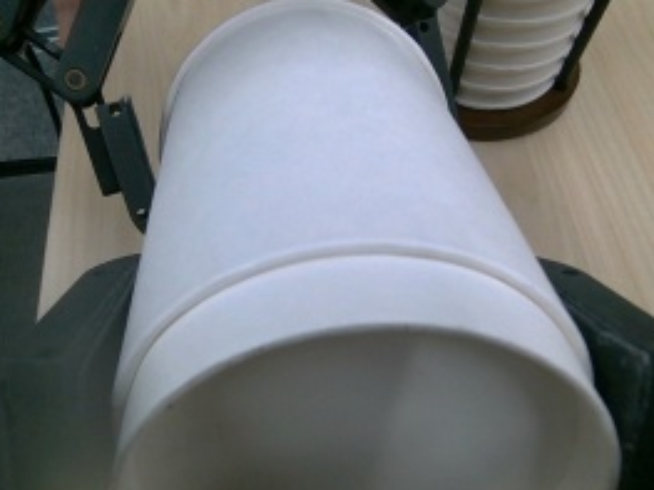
- Work out how far the surface at column 423, row 187 is from the surface at column 399, row 78. (Unit: cm)
- 3.4 cm
- In three-dimensional space, how far apart are the surface at column 612, row 217 and the surface at column 575, row 157 (cm)?
- 3.9 cm
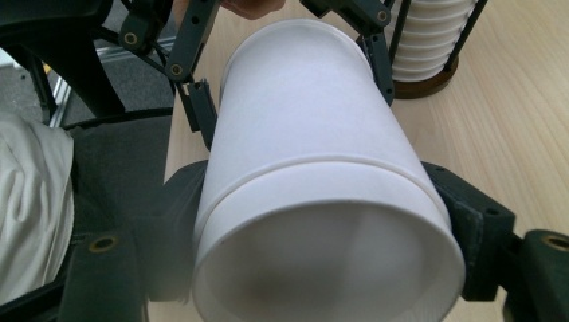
- Work out how far the surface at column 499, row 179 is from the surface at column 106, row 101. (Unit: cm)
- 60.8 cm
- In three-dimensional space, how far apart are the surface at column 31, row 128 and the surface at column 481, row 270 (cm)?
- 46.4 cm
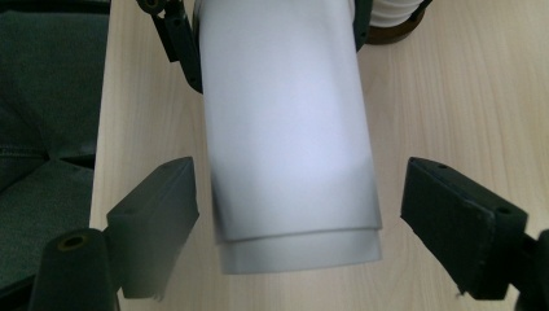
- Work out how far the surface at column 404, row 118 is from the surface at column 237, row 293. (Unit: cm)
- 21.5 cm
- In three-dimensional space, how far apart are the surface at column 396, row 126 and the surface at column 304, row 30 (cm)?
- 19.2 cm
